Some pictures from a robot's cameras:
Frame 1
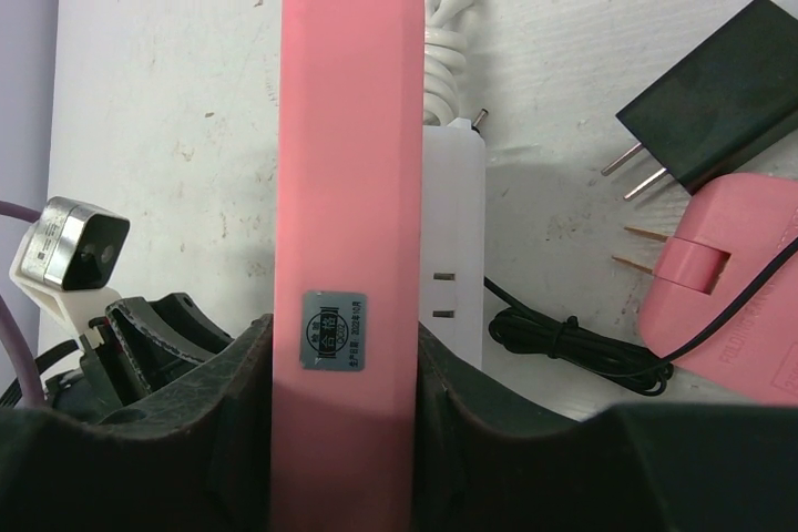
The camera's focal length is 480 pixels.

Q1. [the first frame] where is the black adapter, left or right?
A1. right

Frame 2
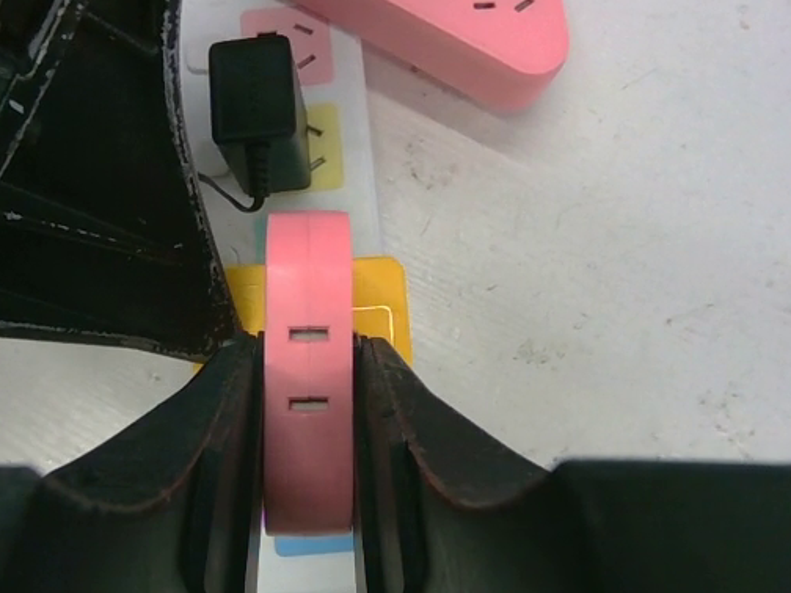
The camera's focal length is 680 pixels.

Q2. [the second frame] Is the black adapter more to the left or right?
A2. left

